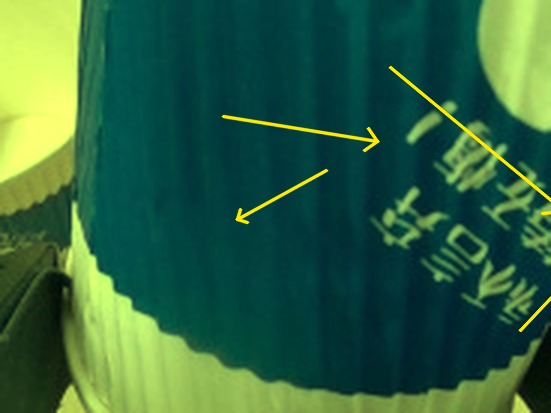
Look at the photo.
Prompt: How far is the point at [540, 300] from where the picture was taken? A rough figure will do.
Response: 3 inches

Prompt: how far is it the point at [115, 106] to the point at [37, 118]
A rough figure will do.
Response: 8 inches

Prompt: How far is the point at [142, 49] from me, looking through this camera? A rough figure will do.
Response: 2 inches

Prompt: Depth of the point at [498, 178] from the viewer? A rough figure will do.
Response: 2 inches

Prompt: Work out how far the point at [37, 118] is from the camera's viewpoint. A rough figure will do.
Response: 9 inches

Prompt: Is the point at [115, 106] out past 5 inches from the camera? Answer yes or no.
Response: no

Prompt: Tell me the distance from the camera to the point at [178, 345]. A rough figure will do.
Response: 3 inches

